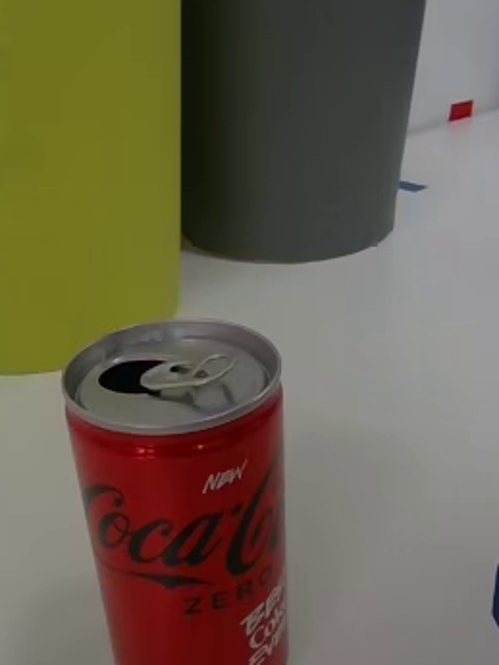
> Tell which is farther away: the can @ 180,519 or the point at 151,270. Tell me briefly.
The farther one is the point at 151,270.
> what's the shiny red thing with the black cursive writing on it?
an opened coca-cola zero can
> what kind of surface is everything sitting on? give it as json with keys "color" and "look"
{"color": "white", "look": "smooth and flat"}
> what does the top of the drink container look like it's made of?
it looks like it's made of silvery metal, probably aluminum.
> does the point at 367,446 sit closer to the lens than the point at 168,610 does
(Y/N)
N.
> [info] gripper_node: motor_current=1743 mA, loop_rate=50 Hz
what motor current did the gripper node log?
the gripper node logged a motor current of 1743 mA.
